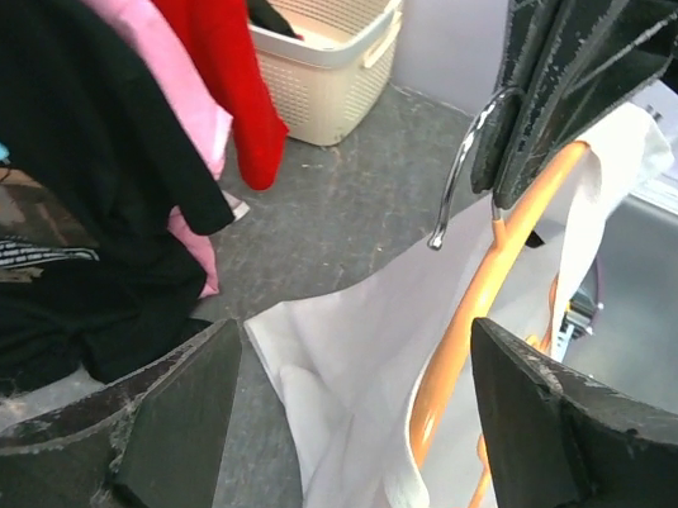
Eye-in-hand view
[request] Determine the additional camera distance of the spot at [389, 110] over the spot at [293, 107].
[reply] 4.5 inches
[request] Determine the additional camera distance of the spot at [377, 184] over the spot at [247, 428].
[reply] 7.4 inches
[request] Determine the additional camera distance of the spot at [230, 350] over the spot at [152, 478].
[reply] 2.0 inches
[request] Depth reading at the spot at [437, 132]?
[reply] 32.3 inches
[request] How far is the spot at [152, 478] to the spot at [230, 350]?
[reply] 2.0 inches
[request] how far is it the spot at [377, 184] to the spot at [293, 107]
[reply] 6.6 inches
